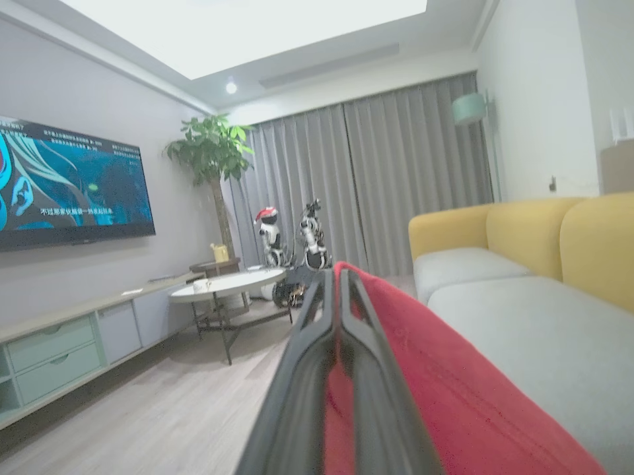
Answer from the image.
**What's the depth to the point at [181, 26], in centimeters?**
Roughly 255.1 cm from the viewpoint.

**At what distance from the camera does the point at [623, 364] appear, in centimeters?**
It's about 59.6 cm away.

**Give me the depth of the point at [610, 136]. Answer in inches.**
I'd estimate 57.7 in.

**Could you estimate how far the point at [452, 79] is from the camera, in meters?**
About 3.423 m.

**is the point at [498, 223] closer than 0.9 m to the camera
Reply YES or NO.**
NO

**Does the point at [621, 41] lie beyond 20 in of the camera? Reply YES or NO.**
YES

